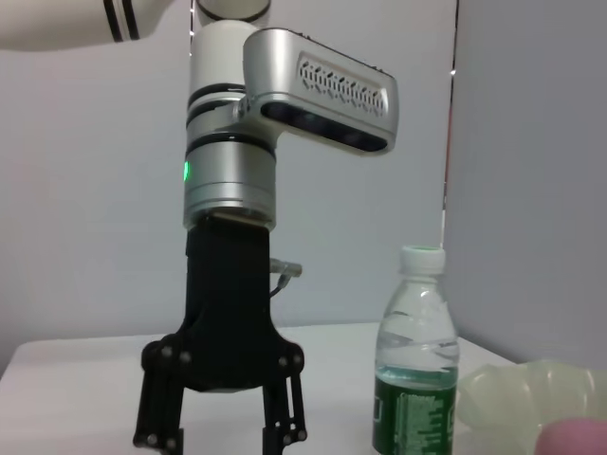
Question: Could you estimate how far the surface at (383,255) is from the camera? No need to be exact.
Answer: 91 centimetres.

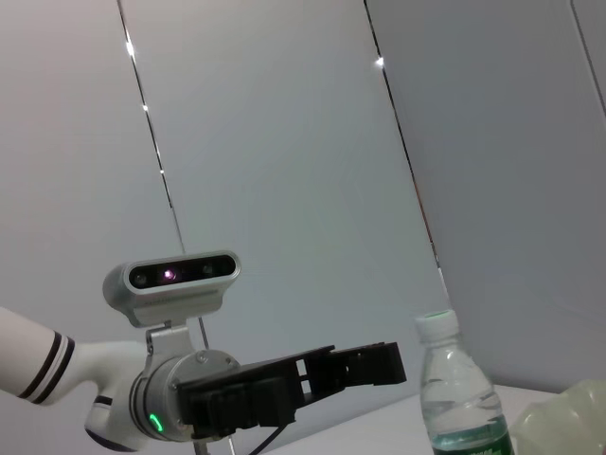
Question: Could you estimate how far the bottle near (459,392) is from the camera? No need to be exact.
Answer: 43 centimetres.

